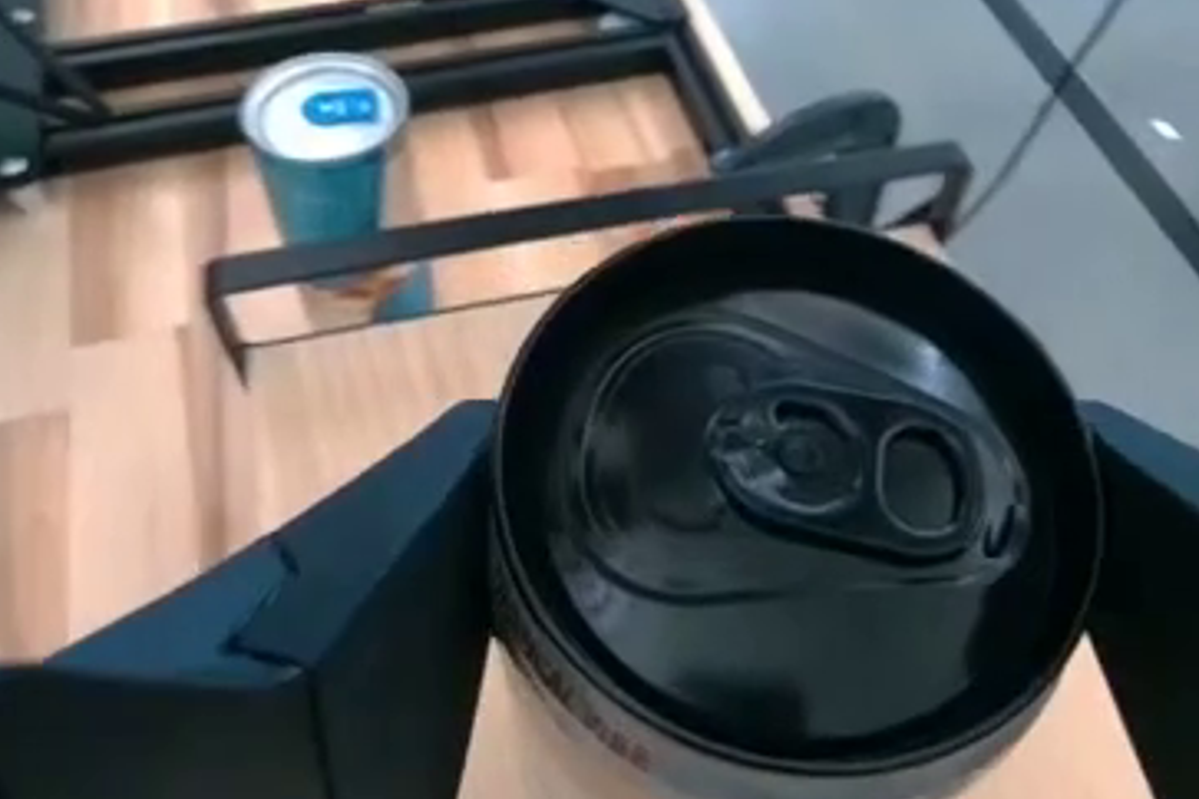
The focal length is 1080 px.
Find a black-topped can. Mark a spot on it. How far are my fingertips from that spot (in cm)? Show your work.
Where the fingertips would meet: pixel (797, 445), depth ≈ 10.9 cm
Black-topped can: pixel (794, 546), depth ≈ 9.6 cm
Ahead = object depth − fingertip depth = 9.6 − 10.9 = -1.3 cm
Right of the fingertips ≈ -0.1 cm
Down from the fingertips ≈ 0.7 cm
Straight-line distance = √(ahead² + right² + down²) = √((-1.3)² + (-0.1)² + 0.7²) = 1.5 cm
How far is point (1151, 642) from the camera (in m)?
0.087
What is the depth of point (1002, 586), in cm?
9.5
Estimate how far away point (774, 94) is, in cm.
181.3
